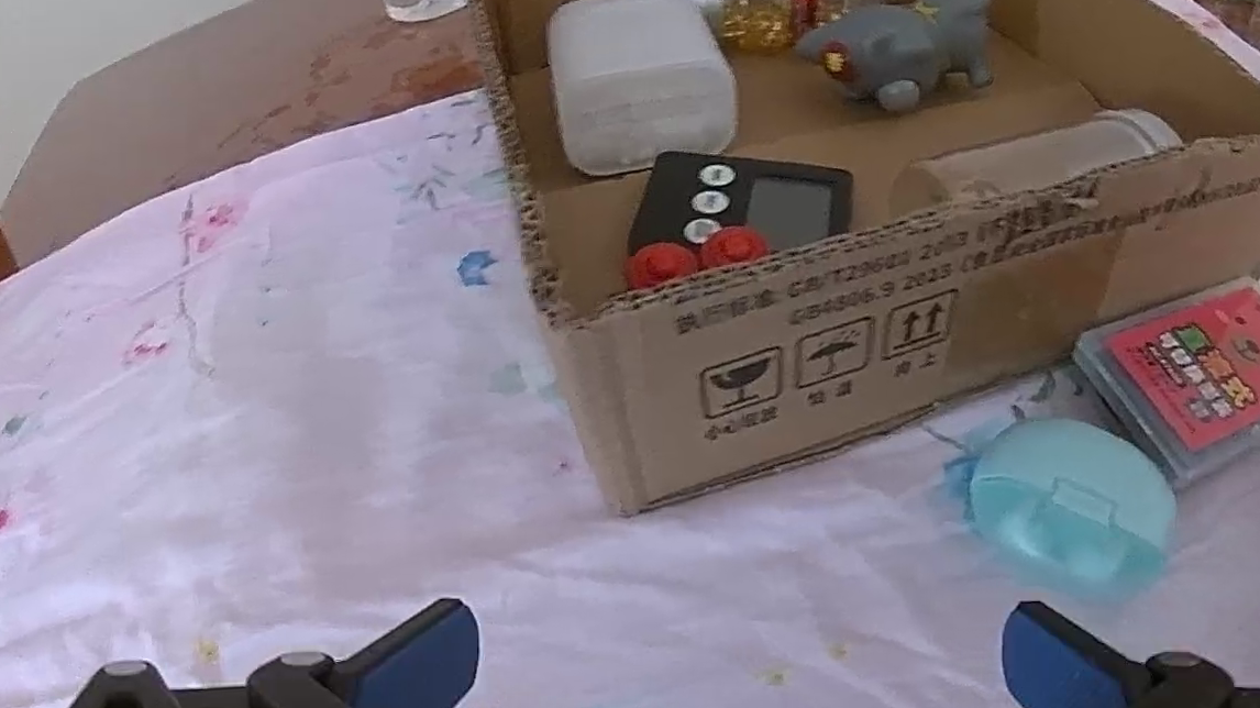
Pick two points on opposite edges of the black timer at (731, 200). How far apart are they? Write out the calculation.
Physical size ≈ 6.9 cm
Edges: (641, 202), (851, 199)
Size in pixels = √((851 - 641)² + (202 - 199)²) = 210 px
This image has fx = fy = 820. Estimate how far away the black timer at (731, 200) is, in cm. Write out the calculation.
Depth = focal length × physical size / size in pixels = 820 × 6.9 / 210 = 26.9 cm
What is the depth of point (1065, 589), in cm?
20.3
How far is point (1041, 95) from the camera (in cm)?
31.8
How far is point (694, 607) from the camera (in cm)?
20.4
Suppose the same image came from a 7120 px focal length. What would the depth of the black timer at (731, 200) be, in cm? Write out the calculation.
Depth = focal length × physical size / size in pixels = 7120 × 6.9 / 210 = 233.9 cm
